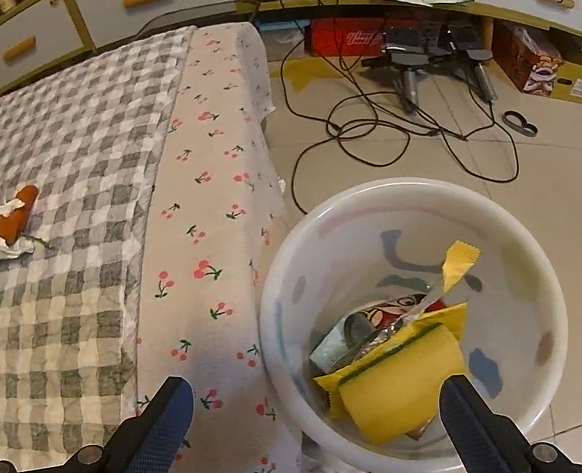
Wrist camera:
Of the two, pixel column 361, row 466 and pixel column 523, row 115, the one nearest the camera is pixel column 361, row 466.
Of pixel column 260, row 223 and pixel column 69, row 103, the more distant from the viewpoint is pixel column 69, row 103.
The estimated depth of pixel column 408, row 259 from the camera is 299 mm.
